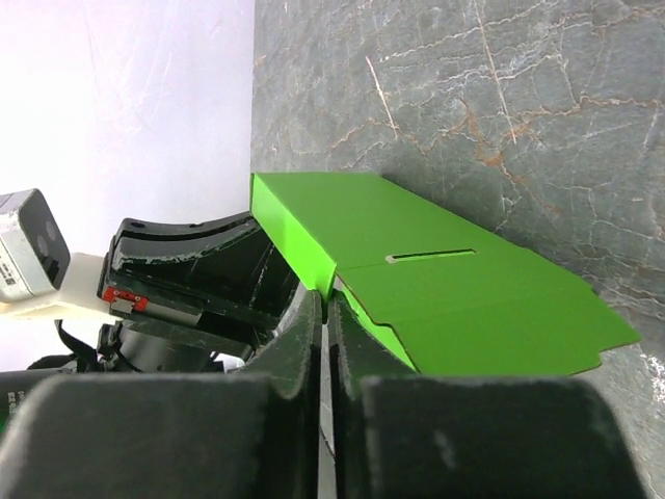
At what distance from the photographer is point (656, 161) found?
11.6 cm

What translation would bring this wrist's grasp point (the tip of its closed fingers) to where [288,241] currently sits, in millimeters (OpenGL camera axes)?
(-16, 22, -24)

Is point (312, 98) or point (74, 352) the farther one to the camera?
point (312, 98)

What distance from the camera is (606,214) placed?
0.13 m

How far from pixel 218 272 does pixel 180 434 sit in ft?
0.65

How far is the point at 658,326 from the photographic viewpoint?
0.12 metres

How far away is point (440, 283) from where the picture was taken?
126 millimetres

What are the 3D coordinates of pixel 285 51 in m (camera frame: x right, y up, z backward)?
(-0.048, 0.207, -0.422)

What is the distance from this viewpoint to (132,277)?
202mm

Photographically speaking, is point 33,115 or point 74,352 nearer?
point 74,352

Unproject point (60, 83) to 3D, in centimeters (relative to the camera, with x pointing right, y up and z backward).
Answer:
(-36.9, 22.7, -54.9)

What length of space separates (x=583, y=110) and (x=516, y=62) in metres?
0.04

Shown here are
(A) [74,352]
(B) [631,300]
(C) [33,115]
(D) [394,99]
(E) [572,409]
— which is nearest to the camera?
(E) [572,409]

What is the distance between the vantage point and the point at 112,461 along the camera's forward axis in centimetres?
3.0

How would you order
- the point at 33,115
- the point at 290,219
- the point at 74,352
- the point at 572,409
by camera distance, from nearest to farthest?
the point at 572,409, the point at 290,219, the point at 74,352, the point at 33,115

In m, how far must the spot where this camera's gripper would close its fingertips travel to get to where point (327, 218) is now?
0.04

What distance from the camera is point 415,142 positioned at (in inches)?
8.79

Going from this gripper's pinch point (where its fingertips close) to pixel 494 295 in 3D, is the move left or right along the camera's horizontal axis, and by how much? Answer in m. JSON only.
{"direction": "right", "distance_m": 0.052}

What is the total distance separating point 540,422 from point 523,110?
15.4 centimetres

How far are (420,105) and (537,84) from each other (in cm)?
7.5

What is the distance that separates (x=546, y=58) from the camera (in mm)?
146

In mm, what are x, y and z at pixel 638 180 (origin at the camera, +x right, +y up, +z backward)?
(92, 21, -121)

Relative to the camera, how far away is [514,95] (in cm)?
16.0

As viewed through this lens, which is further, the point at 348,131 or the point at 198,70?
the point at 198,70

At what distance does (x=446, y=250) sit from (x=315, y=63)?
26.1 cm

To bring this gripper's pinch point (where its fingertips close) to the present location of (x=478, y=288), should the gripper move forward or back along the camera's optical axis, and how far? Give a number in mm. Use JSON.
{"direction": "back", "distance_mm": 24}

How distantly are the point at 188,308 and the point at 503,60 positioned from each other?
186 millimetres
